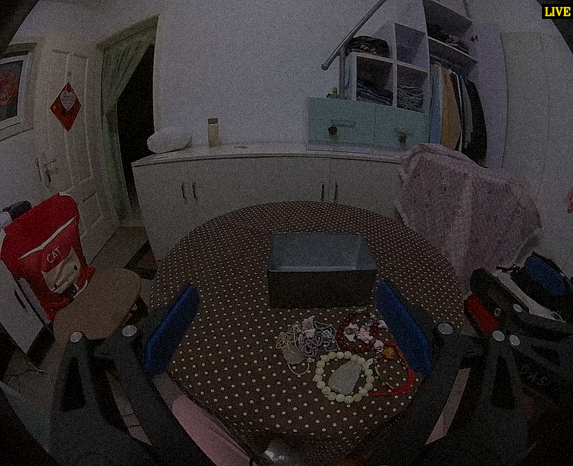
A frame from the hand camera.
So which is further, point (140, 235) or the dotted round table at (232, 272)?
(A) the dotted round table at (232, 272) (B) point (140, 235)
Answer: B
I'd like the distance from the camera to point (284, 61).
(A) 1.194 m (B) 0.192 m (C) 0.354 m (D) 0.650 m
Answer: A
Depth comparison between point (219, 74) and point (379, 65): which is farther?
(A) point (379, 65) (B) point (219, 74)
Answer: B
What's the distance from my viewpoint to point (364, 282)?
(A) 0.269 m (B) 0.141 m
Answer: A
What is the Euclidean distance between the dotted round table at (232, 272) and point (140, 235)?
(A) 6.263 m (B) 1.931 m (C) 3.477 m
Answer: B
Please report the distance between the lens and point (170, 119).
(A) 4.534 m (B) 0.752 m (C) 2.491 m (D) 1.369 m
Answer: D
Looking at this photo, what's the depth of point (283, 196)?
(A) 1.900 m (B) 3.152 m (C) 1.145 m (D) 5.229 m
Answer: C
